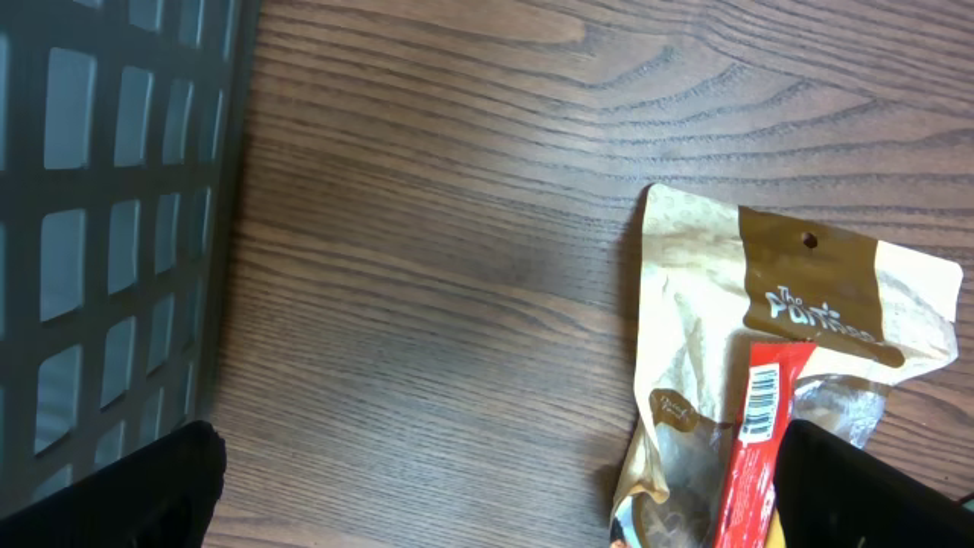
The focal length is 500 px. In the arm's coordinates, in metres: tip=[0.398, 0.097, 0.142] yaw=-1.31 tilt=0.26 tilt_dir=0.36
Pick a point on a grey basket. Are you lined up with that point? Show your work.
Grey basket: pixel (124, 69)
Where the gripper would land: (495, 284)
Error right in the image ≈ -0.097 m
Error up in the image ≈ 0.079 m
Image right, in the arm's axes = (cos(yaw), sin(yaw)) = (cos(-1.31), sin(-1.31)) = (0.258, -0.966)
Image up, in the arm's axes = (-sin(yaw), cos(yaw)) = (0.966, 0.258)
Move = error right × image right + error up × image up = -0.097 × (0.258, -0.966) + 0.079 × (0.966, 0.258) = (0.051, 0.114) m
New position = tip + move = (0.398, 0.097) + (0.051, 0.114) = (0.449, 0.211) m
Distance to move = √(0.051² + 0.114²) = 0.125 m
Lined up (within 0.02 m)? 0.125 ≥ 0.02, so no
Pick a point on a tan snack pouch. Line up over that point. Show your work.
Tan snack pouch: pixel (755, 276)
Where the gripper would land: (495, 284)
Error right in the image ≈ 0.113 m
Error up in the image ≈ 0.010 m
Image right, in the arm's axes = (cos(yaw), sin(yaw)) = (cos(-1.31), sin(-1.31)) = (0.258, -0.966)
Image up, in the arm's axes = (-sin(yaw), cos(yaw)) = (0.966, 0.258)
Move = error right × image right + error up × image up = 0.113 × (0.258, -0.966) + 0.010 × (0.966, 0.258) = (0.039, -0.107) m
New position = tip + move = (0.398, 0.097) + (0.039, -0.107) = (0.437, -0.010) m
Distance to move = √(0.039² + (-0.107)²) = 0.114 m
Lined up before moving (within 0.02 m)? 0.114 ≥ 0.02, so no
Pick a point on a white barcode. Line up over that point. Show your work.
White barcode: pixel (763, 382)
Where the gripper would land: (495, 284)
Error right in the image ≈ 0.108 m
Error up in the image ≈ -0.028 m
Image right, in the arm's axes = (cos(yaw), sin(yaw)) = (cos(-1.31), sin(-1.31)) = (0.258, -0.966)
Image up, in the arm's axes = (-sin(yaw), cos(yaw)) = (0.966, 0.258)
Move = error right × image right + error up × image up = 0.108 × (0.258, -0.966) + (-0.028) × (0.966, 0.258) = (0.001, -0.112) m
New position = tip + move = (0.398, 0.097) + (0.001, -0.112) = (0.399, -0.015) m
Distance to move = √(0.001² + (-0.112)²) = 0.112 m
Lined up before moving (within 0.02 m)? 0.112 ≥ 0.02, so no
